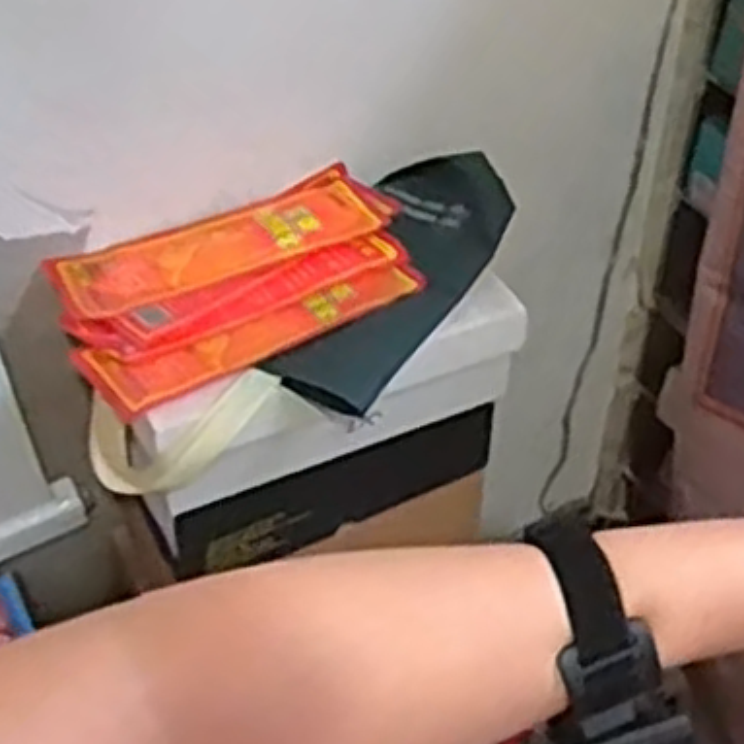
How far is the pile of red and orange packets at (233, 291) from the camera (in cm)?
102.0
